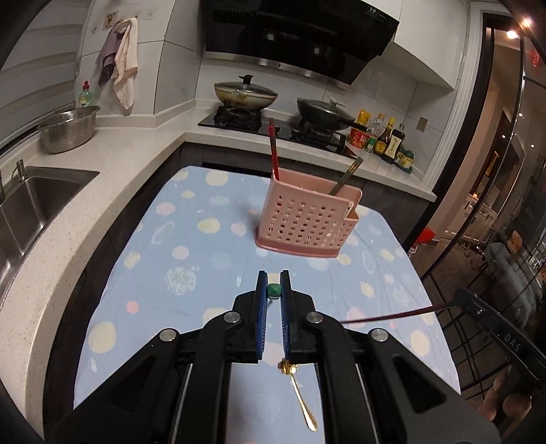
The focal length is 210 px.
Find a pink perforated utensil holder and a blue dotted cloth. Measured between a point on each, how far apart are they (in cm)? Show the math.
Pink perforated utensil holder: at (302, 221), depth ≈ 37.3 cm
Blue dotted cloth: at (192, 255), depth ≈ 34.5 cm
Gap across the image ≈ 20.3 cm
Depth gap = 37.3 - 34.5 = 2.8 cm
Distance = √(gap across the image² + depth gap²) = √(20.3² + 2.8²) = 20.5 cm
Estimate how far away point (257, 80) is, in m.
1.06
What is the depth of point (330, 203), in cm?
35.0
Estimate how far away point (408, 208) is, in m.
1.01
